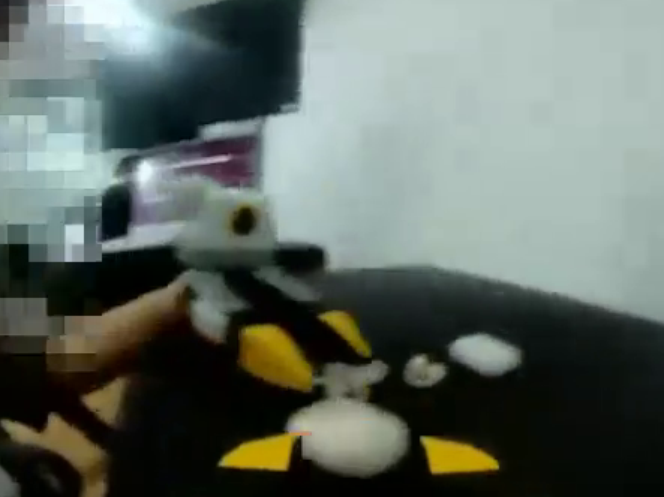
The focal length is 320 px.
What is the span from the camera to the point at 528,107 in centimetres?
54.3

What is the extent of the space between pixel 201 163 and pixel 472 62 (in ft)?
2.393

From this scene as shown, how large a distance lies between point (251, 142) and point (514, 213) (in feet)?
2.082

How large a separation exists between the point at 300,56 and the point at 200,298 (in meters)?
0.623

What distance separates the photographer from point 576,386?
184mm

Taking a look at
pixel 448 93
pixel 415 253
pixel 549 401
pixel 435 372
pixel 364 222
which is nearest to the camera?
pixel 549 401

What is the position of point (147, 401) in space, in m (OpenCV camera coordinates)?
(-0.150, 0.114, 0.199)

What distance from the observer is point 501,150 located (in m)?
0.627

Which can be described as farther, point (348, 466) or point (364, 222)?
point (364, 222)

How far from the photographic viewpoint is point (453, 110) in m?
0.740

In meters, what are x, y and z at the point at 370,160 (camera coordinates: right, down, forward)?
(0.132, -0.312, 1.088)

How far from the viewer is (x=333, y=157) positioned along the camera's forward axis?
1315 millimetres

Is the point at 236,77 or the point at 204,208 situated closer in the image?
the point at 204,208

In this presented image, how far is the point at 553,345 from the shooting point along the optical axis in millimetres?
272

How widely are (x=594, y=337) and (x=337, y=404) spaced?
33.3cm

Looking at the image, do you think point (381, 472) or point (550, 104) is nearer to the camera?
point (381, 472)

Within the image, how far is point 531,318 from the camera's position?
36.8cm

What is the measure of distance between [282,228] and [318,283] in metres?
1.381

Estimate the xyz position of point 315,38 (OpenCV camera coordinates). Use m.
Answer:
(-0.112, -1.131, 1.423)

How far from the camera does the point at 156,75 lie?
2.209 ft

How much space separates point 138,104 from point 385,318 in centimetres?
84.3

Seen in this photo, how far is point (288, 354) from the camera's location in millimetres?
164

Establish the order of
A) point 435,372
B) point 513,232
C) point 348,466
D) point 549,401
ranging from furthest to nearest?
point 513,232, point 435,372, point 549,401, point 348,466
